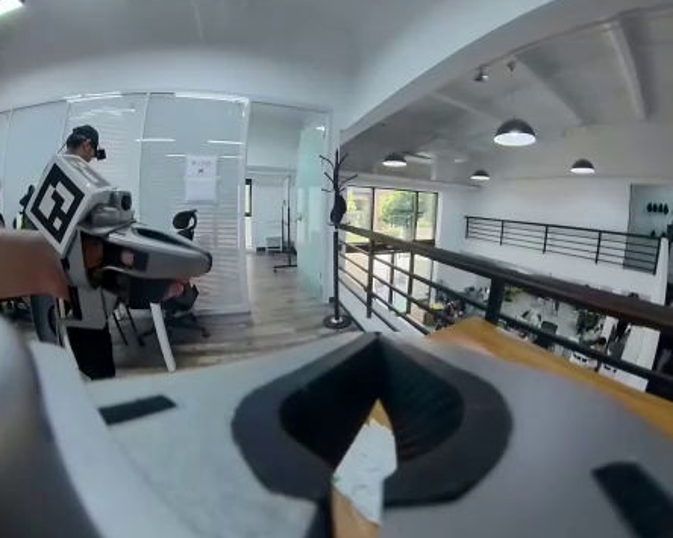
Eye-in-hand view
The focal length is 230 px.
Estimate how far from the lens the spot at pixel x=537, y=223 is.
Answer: around 190.9 inches
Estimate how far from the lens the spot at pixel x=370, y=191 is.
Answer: around 248.3 inches
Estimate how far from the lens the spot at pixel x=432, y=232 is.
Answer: around 292.4 inches
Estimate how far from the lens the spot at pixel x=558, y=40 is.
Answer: around 44.1 inches
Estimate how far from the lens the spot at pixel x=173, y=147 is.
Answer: around 76.8 inches
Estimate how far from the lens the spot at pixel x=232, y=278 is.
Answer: around 102.3 inches
